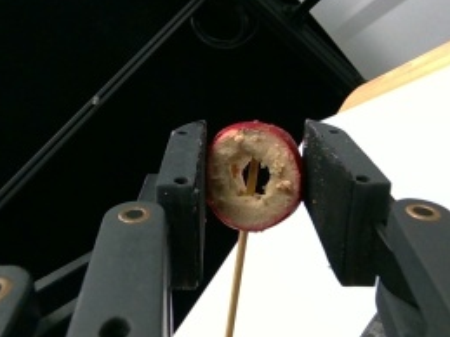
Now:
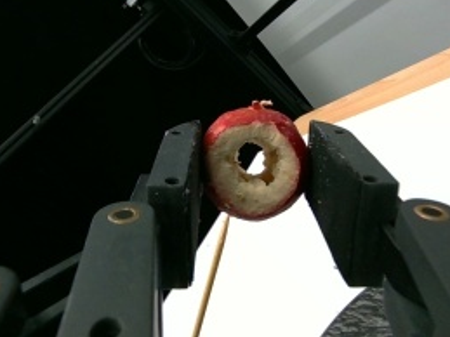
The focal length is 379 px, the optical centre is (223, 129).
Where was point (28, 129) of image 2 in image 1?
[88, 109]
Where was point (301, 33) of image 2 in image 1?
[360, 4]
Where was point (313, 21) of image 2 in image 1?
out of view
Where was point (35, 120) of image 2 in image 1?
[95, 101]
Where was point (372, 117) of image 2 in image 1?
[441, 78]
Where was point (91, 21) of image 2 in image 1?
[144, 3]
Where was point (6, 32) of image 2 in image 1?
[66, 17]
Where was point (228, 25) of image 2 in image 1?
out of view
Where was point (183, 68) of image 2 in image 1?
[235, 46]
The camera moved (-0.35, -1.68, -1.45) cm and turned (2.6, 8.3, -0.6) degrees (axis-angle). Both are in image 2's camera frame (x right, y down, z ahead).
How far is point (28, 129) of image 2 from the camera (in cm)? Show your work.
Same point in image 1: (88, 109)
Lens distortion: small
Without the rotation = (88, 109) rotated by (-2.6, -8.3, 0.6) degrees = (23, 124)
Disparity in x = 23 - 28 = -5 px, too small to triangulate
Depth ~ 117.9 cm
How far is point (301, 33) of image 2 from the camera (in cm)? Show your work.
Same point in image 1: (360, 4)
Lens distortion: small
Without the rotation = (360, 4) rotated by (-2.6, -8.3, 0.6) degrees = (300, 28)
Disparity in y = 28 - 33 = -5 px, too small to triangulate
Depth ~ 163.9 cm
